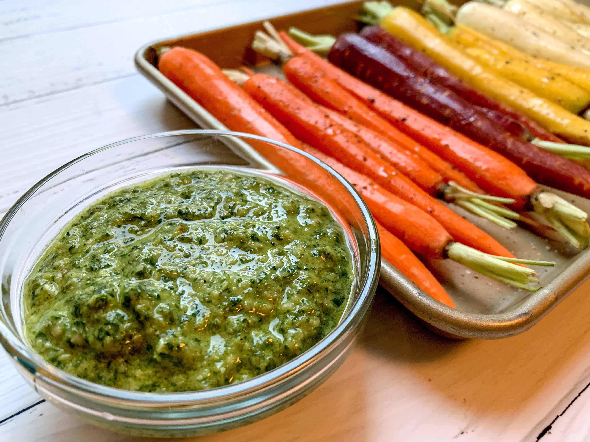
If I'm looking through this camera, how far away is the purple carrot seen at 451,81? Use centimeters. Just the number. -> 37
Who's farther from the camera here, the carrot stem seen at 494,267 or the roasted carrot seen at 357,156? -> roasted carrot
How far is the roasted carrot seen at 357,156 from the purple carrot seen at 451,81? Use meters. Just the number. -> 0.09
